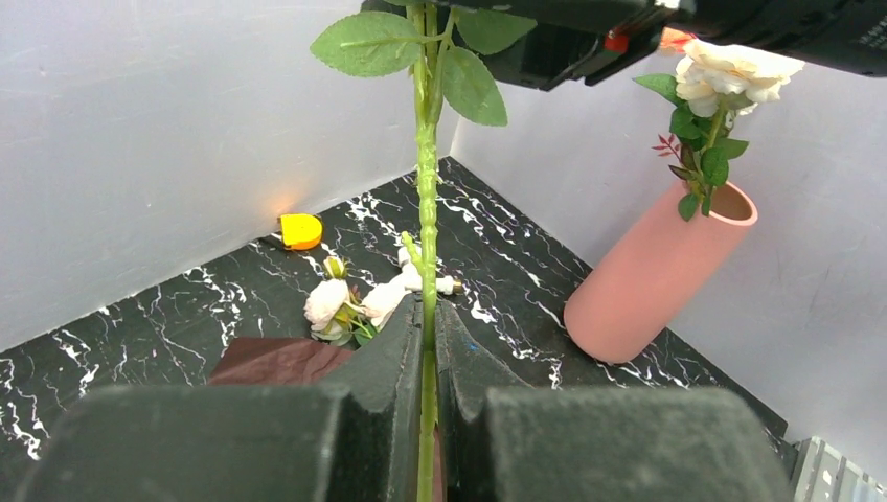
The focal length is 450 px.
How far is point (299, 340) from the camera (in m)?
0.56
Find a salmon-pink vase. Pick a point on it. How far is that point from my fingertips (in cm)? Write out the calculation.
Where the fingertips would meet: pixel (428, 308), depth: about 14.9 cm
Salmon-pink vase: pixel (669, 253), depth: about 50.7 cm
Forward = object depth - fingertip depth = 50.7 - 14.9 = 35.8 cm
Right of the fingertips: about 26.7 cm
Down from the fingertips: about -1.9 cm
Total distance = sqrt(forward^2 + right^2 + down^2) = sqrt(35.8^2 + 26.7^2 + (-1.9)^2) = 44.7 cm
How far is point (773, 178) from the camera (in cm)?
53.3
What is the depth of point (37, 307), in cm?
47.3
